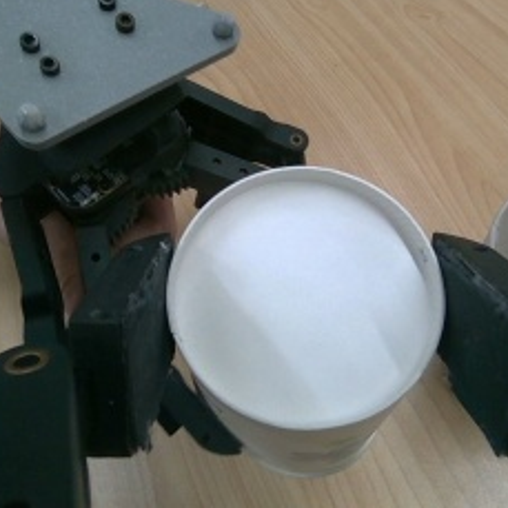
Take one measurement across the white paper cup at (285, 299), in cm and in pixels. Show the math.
Actual size ≈ 4.8 cm
Edge pixels: (190, 227), (404, 389)
Size in the image = √((404 − 190)² + (389 − 227)²) = 268 px
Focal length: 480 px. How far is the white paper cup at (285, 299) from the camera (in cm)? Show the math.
Depth = focal length × actual size ÷ size in the image = 480 × 4.8 ÷ 268 = 8.6 cm
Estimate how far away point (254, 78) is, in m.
0.387
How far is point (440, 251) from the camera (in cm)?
9.3
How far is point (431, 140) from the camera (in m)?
0.325
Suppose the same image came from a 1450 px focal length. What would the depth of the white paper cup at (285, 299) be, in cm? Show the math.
Depth = focal length × actual size ÷ size in the image = 1450 × 4.8 ÷ 268 = 26.0 cm
